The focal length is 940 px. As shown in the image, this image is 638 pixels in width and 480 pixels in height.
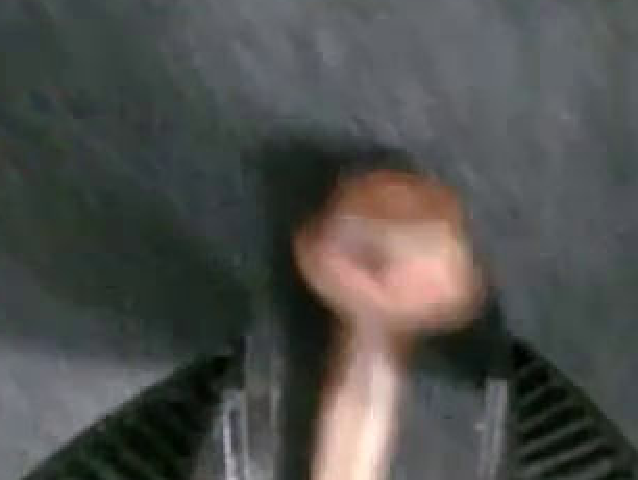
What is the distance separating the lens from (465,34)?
10.5 centimetres

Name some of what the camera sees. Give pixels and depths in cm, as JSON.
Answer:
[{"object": "copper bolt", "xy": [382, 264], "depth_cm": 10.8}]

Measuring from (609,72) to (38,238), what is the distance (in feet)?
0.24

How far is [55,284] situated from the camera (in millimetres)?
123

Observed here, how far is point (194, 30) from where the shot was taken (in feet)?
0.35

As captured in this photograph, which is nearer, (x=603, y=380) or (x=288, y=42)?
(x=288, y=42)

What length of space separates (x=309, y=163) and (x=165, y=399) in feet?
0.11

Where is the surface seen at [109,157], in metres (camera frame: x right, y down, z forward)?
(-0.025, -0.010, 0.114)

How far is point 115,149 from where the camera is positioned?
0.11 m

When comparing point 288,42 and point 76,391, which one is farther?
point 76,391

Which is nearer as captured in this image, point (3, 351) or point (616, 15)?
point (616, 15)

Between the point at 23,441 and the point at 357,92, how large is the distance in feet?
0.23

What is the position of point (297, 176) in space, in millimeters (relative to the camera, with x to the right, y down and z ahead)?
(-3, -8, 114)

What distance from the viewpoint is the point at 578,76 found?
0.11m

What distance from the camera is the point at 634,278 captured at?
0.393ft

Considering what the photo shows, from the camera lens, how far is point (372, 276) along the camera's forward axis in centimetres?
10.9

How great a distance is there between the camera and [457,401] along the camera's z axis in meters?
0.13

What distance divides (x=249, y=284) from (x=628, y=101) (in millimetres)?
52
